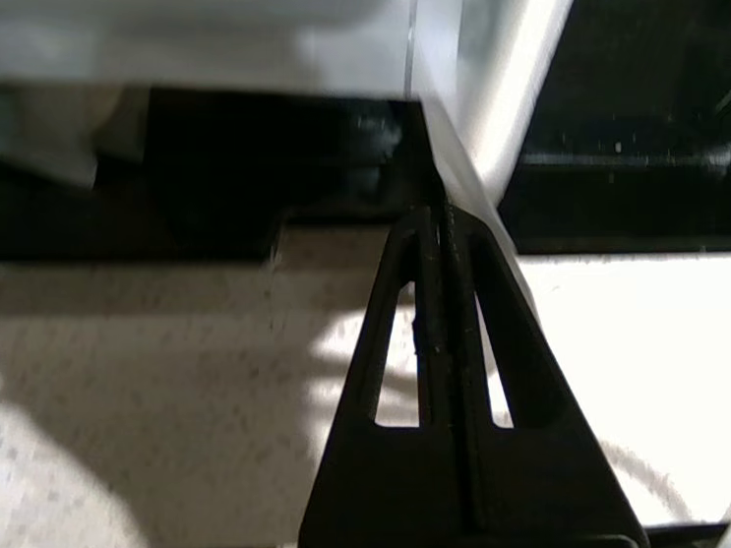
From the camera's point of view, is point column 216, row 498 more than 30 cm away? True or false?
false
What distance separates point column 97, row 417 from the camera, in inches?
about 7.8 in
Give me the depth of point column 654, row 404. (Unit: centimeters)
about 21.4 cm
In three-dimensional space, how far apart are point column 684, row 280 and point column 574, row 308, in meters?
about 0.035 m
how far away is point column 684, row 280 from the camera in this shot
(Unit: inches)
about 7.6 in
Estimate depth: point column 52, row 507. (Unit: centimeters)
about 21.1 cm
